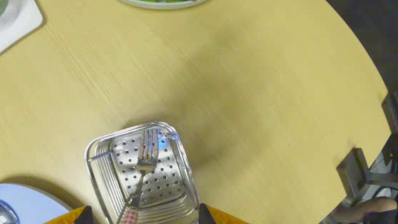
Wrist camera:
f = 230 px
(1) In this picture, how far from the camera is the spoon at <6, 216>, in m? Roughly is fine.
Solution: 0.20 metres
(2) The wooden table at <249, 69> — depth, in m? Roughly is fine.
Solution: 0.31 metres
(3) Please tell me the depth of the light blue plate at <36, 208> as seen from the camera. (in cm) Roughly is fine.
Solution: 21 centimetres
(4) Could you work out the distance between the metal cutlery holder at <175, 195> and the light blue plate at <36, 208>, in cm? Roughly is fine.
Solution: 18 centimetres
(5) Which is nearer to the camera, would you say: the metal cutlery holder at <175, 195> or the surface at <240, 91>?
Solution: The metal cutlery holder at <175, 195>
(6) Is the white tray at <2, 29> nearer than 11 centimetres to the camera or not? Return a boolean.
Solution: False
